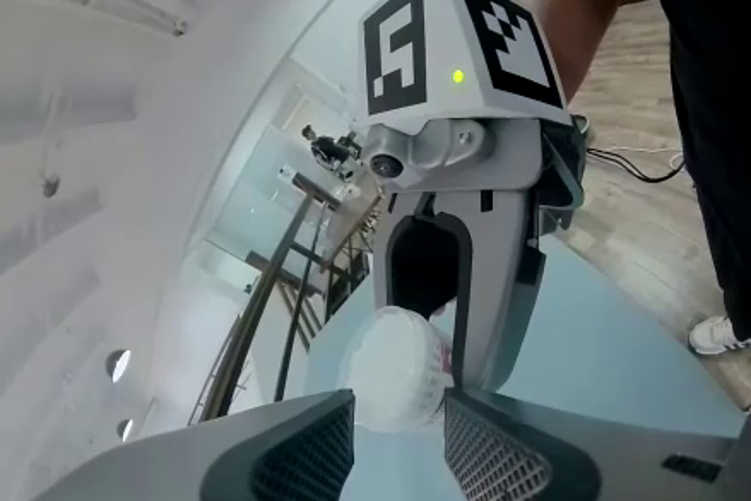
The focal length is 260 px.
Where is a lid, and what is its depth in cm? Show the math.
Position in the image: (399, 366)
Opposite edges: (375, 432), (418, 315)
Span in the image = sqrt((418 - 375)^2 + (432 - 315)^2) = 125 px
Actual span ≈ 5.4 cm
Distance from the camera = focal length * actual span / span in the image = 260 * 5.4 / 125 = 11.2 cm
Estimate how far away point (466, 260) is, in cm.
10.7
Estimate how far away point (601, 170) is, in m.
1.137
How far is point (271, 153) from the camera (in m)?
4.142
